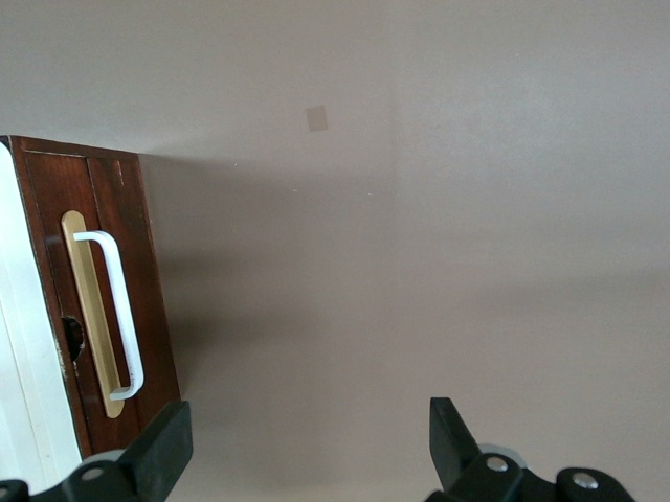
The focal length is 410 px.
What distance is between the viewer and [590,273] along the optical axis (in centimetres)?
55.2

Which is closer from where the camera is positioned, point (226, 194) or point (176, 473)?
point (176, 473)

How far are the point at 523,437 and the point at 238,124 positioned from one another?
600 millimetres

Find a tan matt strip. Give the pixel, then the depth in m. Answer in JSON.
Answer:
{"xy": [87, 314], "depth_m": 0.377}

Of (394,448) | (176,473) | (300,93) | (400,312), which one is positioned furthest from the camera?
(394,448)

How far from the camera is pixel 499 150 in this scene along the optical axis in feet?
1.697

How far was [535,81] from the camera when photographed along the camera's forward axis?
50.1 centimetres

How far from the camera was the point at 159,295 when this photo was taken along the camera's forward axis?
535mm

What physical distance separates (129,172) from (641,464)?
2.731 ft

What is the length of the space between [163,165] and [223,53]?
0.156 m

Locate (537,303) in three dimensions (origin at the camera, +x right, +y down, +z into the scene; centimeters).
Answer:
(27.6, 6.5, 56.0)

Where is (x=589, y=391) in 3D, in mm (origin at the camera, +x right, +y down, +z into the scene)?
(367, 197, 588)

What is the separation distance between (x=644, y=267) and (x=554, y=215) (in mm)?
150

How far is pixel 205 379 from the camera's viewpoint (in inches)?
22.63

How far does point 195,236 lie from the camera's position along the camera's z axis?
1.750ft

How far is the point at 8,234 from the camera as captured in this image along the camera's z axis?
306 mm

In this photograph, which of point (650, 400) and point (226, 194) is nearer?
point (226, 194)

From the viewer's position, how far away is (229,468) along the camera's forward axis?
0.604m
